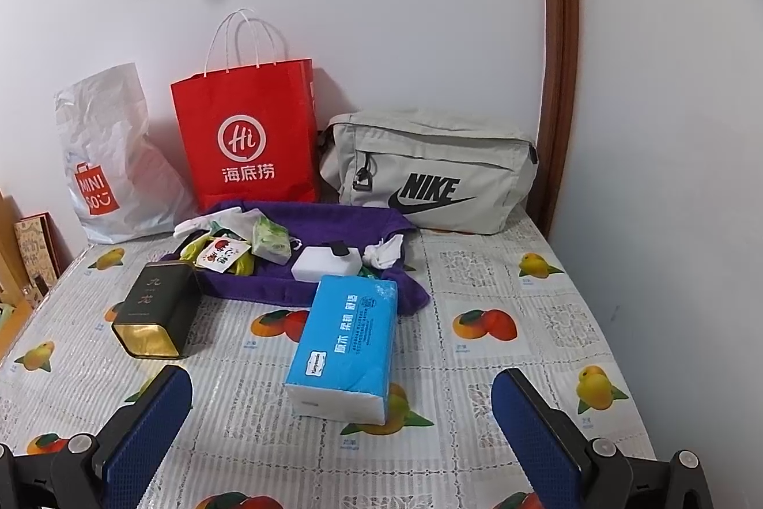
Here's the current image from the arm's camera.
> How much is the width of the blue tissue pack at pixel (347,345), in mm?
I'd put it at 90mm.
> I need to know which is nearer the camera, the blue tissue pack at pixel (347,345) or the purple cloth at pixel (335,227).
The blue tissue pack is closer to the camera.
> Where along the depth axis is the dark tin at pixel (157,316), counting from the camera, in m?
Estimated at 0.359m.
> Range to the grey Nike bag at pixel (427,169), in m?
It's roughly 0.539m from the lens.
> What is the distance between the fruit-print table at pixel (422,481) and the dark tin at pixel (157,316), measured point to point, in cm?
The distance is about 32.2cm.
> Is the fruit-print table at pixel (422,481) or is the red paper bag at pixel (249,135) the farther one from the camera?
The red paper bag.
